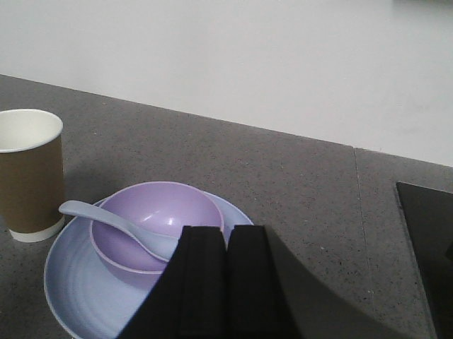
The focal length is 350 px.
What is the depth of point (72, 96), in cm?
74.1
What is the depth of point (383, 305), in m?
0.374
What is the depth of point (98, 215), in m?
0.347
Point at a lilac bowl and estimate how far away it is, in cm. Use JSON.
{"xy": [159, 206], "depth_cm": 41.2}
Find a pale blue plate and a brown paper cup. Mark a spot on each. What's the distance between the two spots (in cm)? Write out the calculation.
Pale blue plate: pixel (90, 301), depth: about 32.9 cm
Brown paper cup: pixel (32, 186), depth: about 35.8 cm
Offset across the image: about 12.6 cm
Depth offset = 35.8 - 32.9 = 2.9 cm
Distance = sqrt(offset across the image^2 + depth offset^2) = sqrt(12.6^2 + 2.9^2) = 12.9 cm
